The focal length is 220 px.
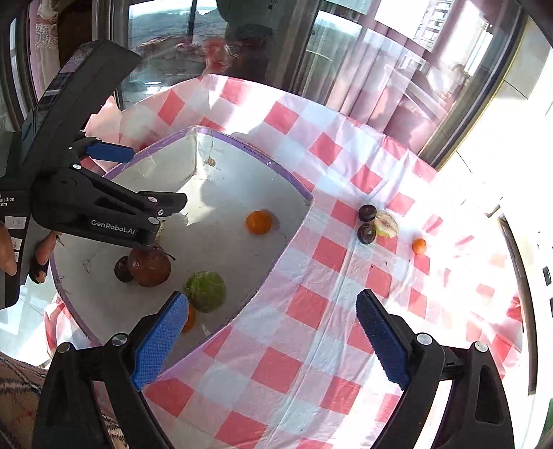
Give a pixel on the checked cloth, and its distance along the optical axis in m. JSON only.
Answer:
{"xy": [309, 355], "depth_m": 0.287}

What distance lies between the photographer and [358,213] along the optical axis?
18.20 inches

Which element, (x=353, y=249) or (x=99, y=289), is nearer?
(x=99, y=289)

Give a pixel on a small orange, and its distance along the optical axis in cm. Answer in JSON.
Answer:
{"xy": [419, 245], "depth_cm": 43.4}

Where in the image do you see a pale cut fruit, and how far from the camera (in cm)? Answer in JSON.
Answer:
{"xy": [387, 224], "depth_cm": 43.6}

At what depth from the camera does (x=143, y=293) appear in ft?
0.920

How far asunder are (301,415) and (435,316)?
348 millimetres

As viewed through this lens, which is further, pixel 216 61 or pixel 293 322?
pixel 216 61

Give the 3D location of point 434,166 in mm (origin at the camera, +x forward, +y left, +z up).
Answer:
(561, -494, 187)

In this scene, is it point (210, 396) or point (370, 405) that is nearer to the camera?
point (210, 396)

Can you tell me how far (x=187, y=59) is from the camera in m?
1.365

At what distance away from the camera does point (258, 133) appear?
454 mm

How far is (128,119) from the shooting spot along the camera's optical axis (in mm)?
258

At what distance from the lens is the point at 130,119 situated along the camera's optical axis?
0.858ft

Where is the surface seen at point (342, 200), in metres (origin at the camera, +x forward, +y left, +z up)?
(0.482, -0.147, 0.055)

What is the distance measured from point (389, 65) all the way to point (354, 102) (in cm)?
18.1

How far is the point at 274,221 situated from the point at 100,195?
30.3 centimetres

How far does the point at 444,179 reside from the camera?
378mm

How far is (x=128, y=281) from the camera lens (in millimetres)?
277

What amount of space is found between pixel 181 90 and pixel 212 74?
0.088 meters
